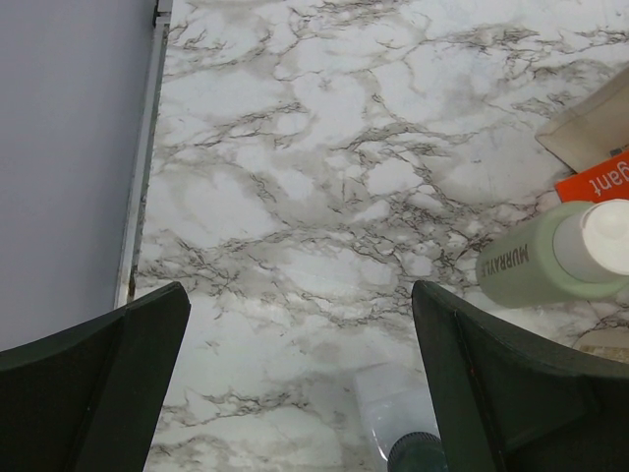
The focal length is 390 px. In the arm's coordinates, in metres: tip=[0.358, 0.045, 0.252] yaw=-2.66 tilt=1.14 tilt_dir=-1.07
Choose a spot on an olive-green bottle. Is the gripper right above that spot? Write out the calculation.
Olive-green bottle: pixel (566, 255)
Spot straight below the gripper: (320, 323)
Gap right in the image ≈ 0.164 m
Gap up in the image ≈ 0.033 m
Image right, in the arm's axes = (cos(yaw), sin(yaw)) = (cos(-2.66), sin(-2.66)) = (-0.886, -0.463)
Image up, in the arm's axes = (-sin(yaw), cos(yaw)) = (0.463, -0.886)
Move = gap right × image right + gap up × image up = 0.164 × (-0.886, -0.463) + 0.033 × (0.463, -0.886) = (-0.130, -0.105) m
Target = tip + move = (0.358, 0.045) + (-0.130, -0.105) = (0.228, -0.060) m
Distance to move = √((-0.130)² + (-0.105)²) = 0.167 m
Lined up (within 0.02 m)? 0.167 ≥ 0.02, so no
